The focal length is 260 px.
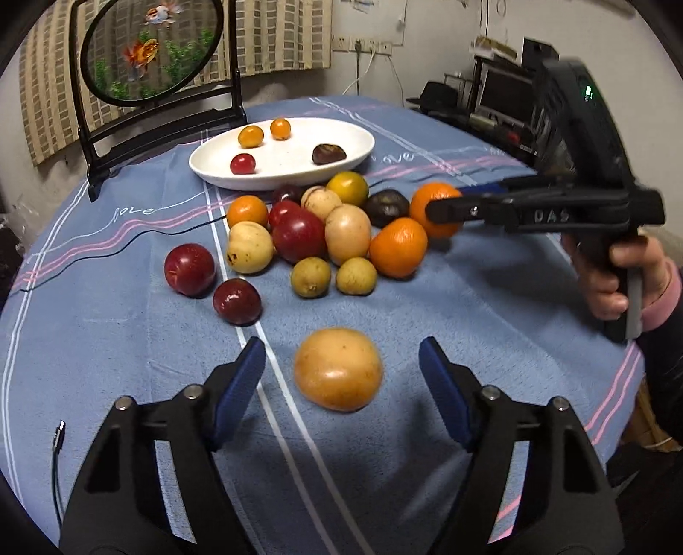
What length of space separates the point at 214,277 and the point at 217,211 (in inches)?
4.00

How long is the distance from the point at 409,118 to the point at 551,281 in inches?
18.82

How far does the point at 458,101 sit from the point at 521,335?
142.6 cm

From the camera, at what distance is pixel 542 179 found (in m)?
0.153

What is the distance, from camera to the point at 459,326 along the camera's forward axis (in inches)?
6.23

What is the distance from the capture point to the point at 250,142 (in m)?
0.362

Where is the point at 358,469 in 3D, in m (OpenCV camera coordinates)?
(0.008, 0.095, 0.099)

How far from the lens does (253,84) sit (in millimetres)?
896

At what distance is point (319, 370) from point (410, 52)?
1.600m

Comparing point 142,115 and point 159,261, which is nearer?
point 159,261

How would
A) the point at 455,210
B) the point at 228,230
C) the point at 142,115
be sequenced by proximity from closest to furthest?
the point at 455,210 → the point at 228,230 → the point at 142,115

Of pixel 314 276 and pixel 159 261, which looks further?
pixel 159 261

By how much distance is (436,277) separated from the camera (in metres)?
0.192

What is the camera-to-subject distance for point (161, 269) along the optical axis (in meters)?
0.185

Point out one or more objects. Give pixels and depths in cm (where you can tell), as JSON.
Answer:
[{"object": "yellow-tan round fruit", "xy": [338, 375], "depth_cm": 11.1}, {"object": "white oval plate", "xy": [299, 175], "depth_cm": 24.1}, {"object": "mandarin orange", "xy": [421, 205], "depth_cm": 18.8}, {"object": "black stand", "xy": [150, 56]}]

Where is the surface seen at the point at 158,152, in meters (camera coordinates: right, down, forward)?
(-0.388, -0.252, 0.415)

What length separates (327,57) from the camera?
83.0cm

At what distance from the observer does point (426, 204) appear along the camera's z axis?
184 mm
